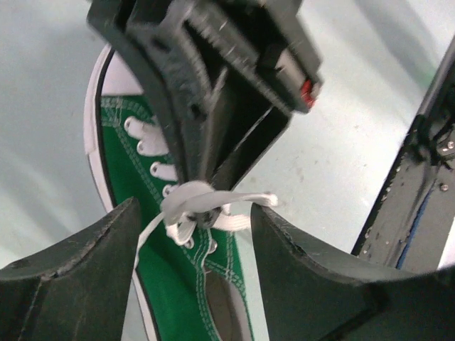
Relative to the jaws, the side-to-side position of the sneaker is 0.4 centimetres to the left.
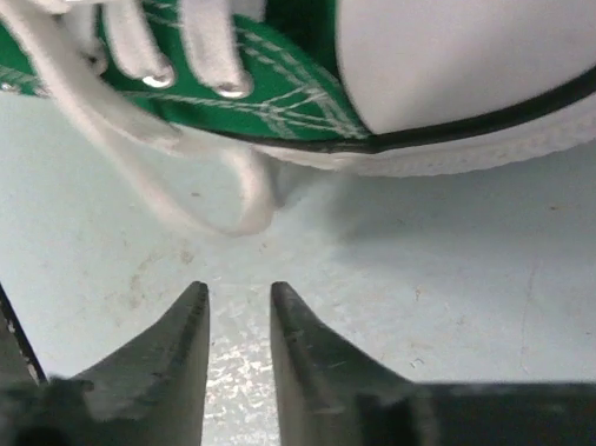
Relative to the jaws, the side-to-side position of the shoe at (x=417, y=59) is 3.1 centimetres to the right.
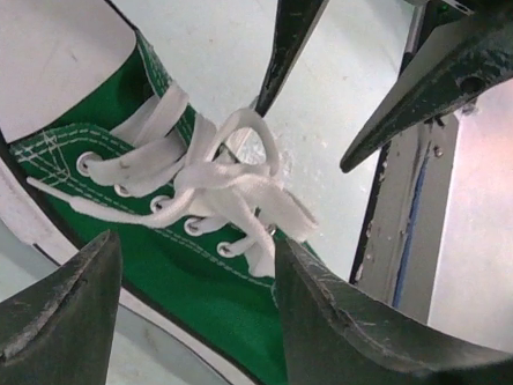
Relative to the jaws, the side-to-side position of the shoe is 3.7 centimetres to the left.
